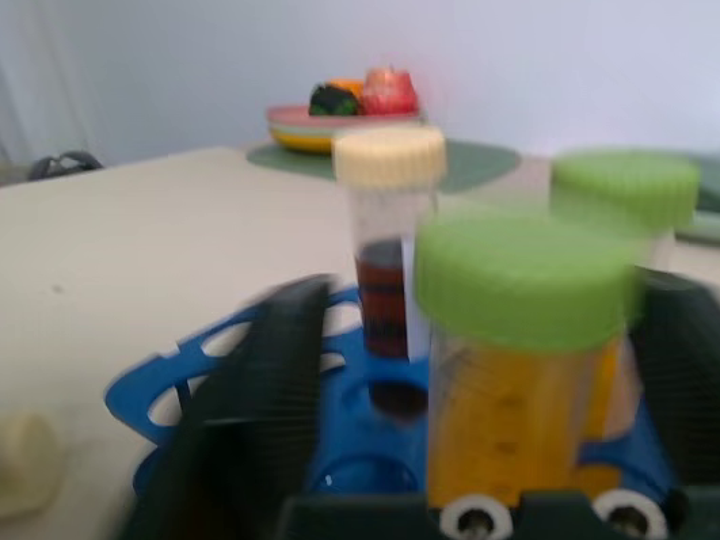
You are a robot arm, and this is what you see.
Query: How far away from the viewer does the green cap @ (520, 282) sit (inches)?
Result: 3.1 in.
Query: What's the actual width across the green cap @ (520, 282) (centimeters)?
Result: 3.5 cm.
